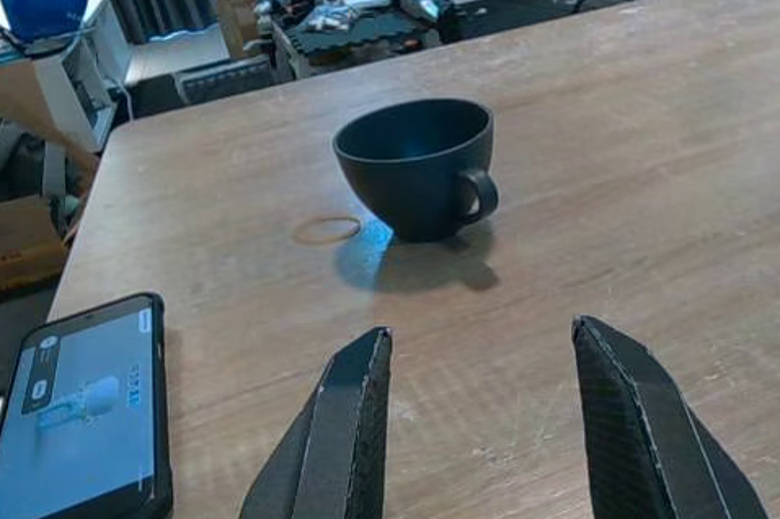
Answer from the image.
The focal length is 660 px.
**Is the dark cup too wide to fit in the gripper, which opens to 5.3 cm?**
yes

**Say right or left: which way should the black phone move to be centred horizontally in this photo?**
right

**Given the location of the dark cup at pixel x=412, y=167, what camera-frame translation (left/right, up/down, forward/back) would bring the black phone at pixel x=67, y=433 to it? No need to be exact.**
15 cm to the right, 13 cm up and 6 cm forward

